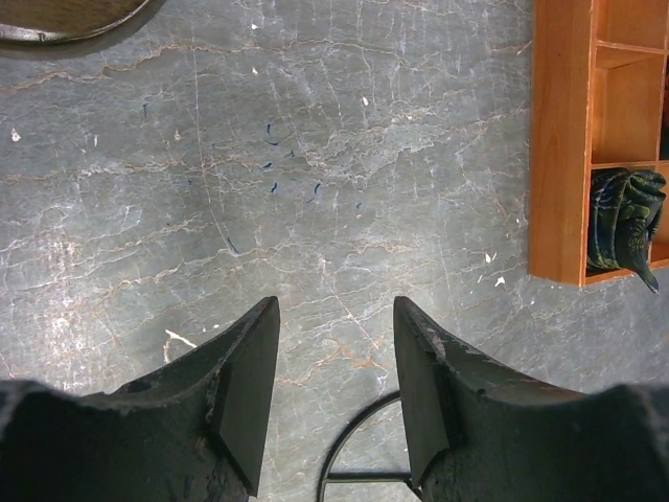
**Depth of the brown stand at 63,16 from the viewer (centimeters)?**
Maybe 17.8 centimeters.

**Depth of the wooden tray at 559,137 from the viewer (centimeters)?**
Maybe 30.4 centimeters.

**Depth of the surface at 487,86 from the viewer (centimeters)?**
Maybe 30.4 centimeters.

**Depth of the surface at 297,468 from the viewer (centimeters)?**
Maybe 28.2 centimeters.

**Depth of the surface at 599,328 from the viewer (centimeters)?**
Maybe 40.4 centimeters.

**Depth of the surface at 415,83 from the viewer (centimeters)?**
Maybe 27.8 centimeters.

